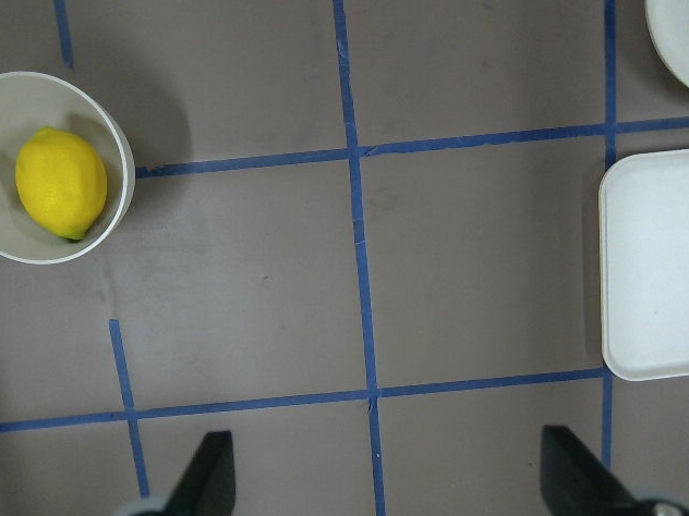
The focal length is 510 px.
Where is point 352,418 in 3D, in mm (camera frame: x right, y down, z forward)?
(8, 164, 517)

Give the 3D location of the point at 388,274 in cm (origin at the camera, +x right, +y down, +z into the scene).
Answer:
(4.3, 1.6, 49.0)

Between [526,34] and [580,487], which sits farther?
[526,34]

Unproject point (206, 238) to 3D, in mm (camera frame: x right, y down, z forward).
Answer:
(-131, -18, 482)

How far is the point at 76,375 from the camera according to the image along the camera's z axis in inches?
19.98

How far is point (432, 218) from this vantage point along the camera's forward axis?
480 millimetres

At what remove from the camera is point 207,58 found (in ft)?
1.481

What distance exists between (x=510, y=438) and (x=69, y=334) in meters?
0.457

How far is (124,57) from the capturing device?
451mm

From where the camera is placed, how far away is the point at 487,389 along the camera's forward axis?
1.681ft

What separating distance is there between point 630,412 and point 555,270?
17.4cm

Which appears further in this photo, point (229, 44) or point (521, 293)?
point (521, 293)

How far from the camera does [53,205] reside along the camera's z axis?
1.354 ft

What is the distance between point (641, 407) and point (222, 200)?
469mm

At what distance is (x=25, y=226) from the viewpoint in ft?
1.457

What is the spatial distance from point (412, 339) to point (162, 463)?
0.949 ft

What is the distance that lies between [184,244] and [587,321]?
399 mm

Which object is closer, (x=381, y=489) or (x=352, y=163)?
(x=352, y=163)

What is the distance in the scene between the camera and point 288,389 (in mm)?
511

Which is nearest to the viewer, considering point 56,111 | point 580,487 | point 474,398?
point 580,487

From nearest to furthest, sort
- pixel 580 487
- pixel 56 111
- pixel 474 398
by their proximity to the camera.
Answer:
1. pixel 580 487
2. pixel 56 111
3. pixel 474 398

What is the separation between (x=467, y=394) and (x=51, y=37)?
20.21 inches

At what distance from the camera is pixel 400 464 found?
52.8 centimetres
